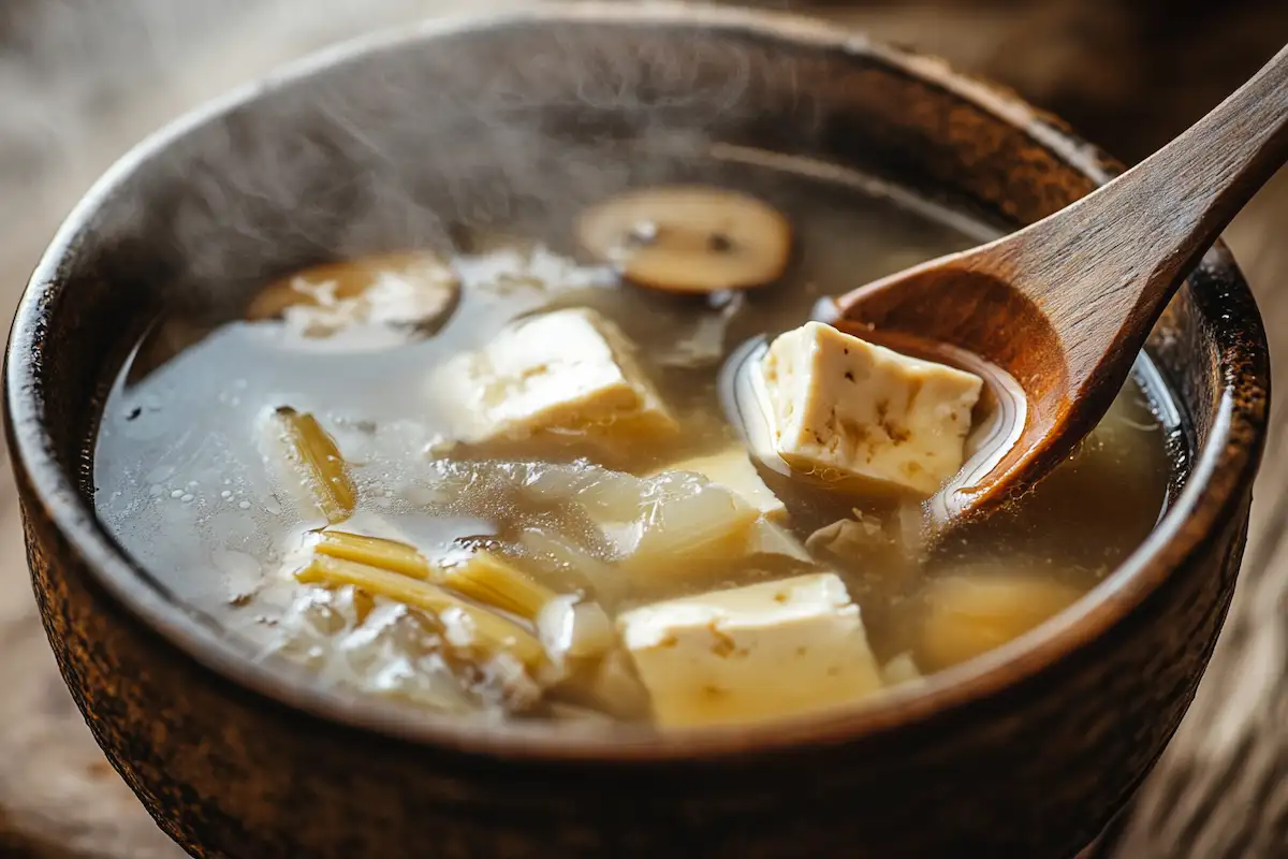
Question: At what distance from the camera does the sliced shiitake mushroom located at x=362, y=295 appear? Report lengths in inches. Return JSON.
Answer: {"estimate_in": 10.5}

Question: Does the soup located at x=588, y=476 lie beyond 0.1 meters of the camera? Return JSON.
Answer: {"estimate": true}

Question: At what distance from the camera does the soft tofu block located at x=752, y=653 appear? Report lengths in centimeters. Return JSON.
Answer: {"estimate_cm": 20.5}

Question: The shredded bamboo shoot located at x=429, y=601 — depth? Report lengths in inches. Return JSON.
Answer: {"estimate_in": 8.4}

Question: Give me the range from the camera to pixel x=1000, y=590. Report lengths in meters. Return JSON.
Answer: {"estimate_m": 0.221}

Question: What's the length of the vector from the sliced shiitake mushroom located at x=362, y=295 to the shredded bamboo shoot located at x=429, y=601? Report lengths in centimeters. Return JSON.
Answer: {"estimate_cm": 6.6}

